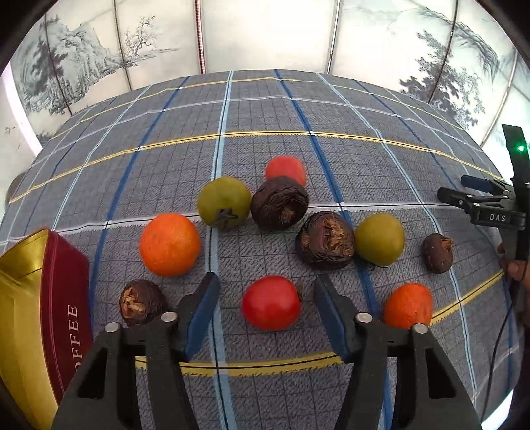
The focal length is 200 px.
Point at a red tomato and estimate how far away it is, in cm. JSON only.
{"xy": [270, 302], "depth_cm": 9.3}
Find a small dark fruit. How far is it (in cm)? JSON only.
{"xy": [438, 252], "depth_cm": 11.9}
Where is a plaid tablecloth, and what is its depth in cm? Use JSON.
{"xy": [265, 109], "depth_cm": 24.8}
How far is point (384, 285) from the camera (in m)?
0.12
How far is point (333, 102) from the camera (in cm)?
28.3
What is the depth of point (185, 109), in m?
0.25
